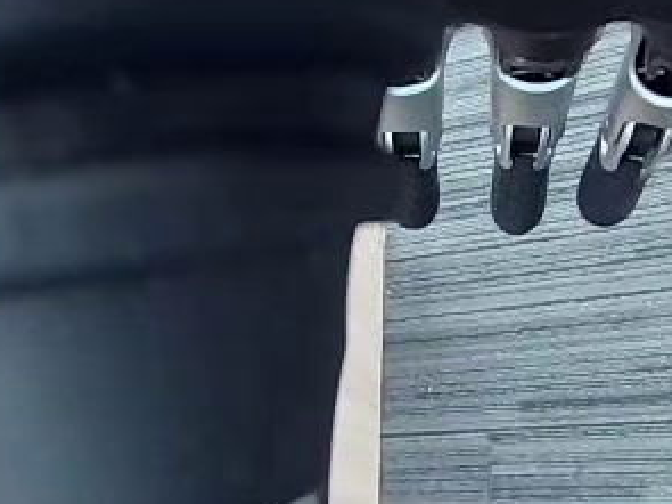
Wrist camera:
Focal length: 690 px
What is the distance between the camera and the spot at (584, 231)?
It's about 618 mm away.
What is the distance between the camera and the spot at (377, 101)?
It's about 60 mm away.
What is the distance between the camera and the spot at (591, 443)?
It's about 551 mm away.
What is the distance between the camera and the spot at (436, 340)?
It's about 658 mm away.
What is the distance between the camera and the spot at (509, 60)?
It's about 134 mm away.
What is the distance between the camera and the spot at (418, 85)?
It's about 127 mm away.
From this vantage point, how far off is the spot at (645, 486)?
Estimated at 516 mm.
